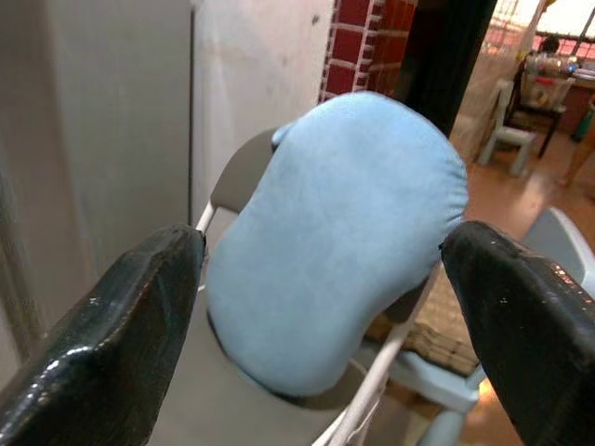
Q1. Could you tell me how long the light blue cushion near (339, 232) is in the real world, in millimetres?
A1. 437

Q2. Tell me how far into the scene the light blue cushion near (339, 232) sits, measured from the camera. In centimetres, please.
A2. 49.2

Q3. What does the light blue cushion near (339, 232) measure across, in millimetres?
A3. 287

